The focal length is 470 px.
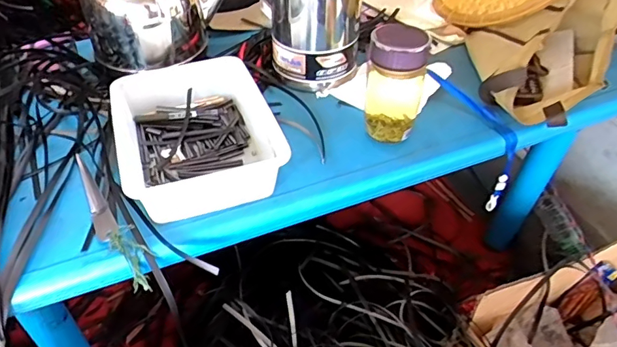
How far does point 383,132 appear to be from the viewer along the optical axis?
70.0 cm

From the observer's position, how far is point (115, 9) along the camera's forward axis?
2.492 ft

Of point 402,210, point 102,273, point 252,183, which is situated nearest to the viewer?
point 102,273

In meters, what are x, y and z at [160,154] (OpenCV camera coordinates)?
(-0.217, -0.028, 0.678)

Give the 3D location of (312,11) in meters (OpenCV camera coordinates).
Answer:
(0.005, -0.263, 0.761)

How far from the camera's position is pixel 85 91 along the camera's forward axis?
0.772m

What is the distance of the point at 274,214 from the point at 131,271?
0.190 m

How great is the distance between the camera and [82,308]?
1.043 metres

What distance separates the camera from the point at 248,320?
901 mm

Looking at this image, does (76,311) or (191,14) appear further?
(76,311)

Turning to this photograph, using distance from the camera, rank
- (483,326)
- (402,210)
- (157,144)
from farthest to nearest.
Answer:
(402,210) → (483,326) → (157,144)

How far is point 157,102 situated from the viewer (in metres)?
0.743

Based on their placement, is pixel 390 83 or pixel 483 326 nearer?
pixel 390 83

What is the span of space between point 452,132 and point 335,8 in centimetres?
27.1

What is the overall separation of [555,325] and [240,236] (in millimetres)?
711

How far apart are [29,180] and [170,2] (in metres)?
0.370

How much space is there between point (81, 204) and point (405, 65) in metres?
0.465

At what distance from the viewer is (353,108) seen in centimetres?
77.6

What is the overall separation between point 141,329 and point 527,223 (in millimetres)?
946

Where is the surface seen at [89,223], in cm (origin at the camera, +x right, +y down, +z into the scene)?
(-27.9, 6.4, 58.4)

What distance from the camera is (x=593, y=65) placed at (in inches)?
30.43

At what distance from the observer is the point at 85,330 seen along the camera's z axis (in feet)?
3.304

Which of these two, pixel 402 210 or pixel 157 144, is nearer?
pixel 157 144
